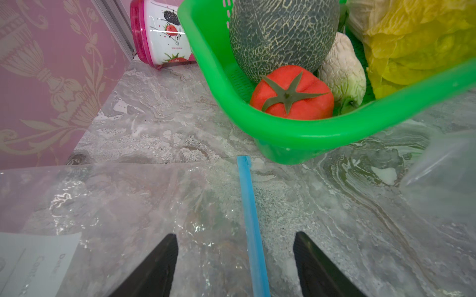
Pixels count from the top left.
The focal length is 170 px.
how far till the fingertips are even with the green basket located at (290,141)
0.016 meters

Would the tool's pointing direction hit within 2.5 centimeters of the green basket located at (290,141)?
no

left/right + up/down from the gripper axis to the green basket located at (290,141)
0.028 meters to the right; 0.051 meters up

